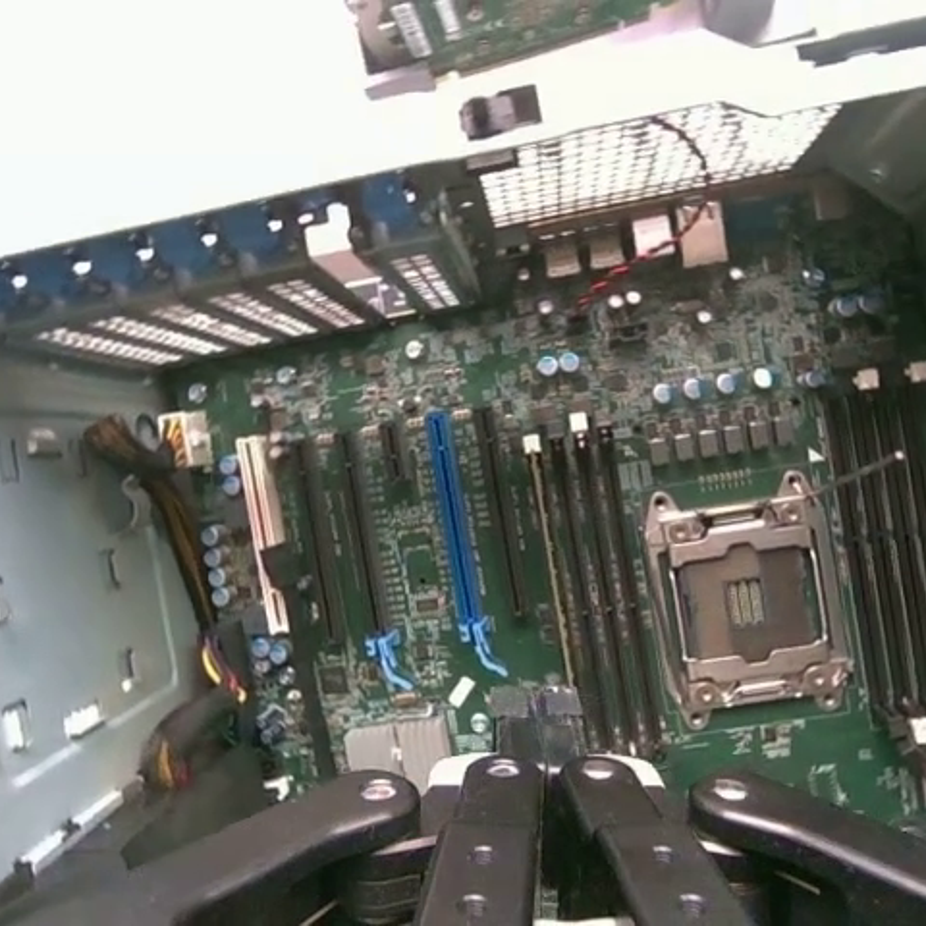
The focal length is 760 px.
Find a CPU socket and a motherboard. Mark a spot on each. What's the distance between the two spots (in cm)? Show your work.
CPU socket: at (749, 622), depth ≈ 32.0 cm
Motherboard: at (645, 500), depth ≈ 32.5 cm
Gap across the image ≈ 6.7 cm
Depth gap = 32.5 − 32.0 = 0.5 cm
Total distance = √(gap across the image² + depth gap²) = √(6.7² + 0.5²) = 6.7 cm
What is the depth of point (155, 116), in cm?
35.0
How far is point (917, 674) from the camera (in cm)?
31.6
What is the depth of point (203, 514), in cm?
34.3
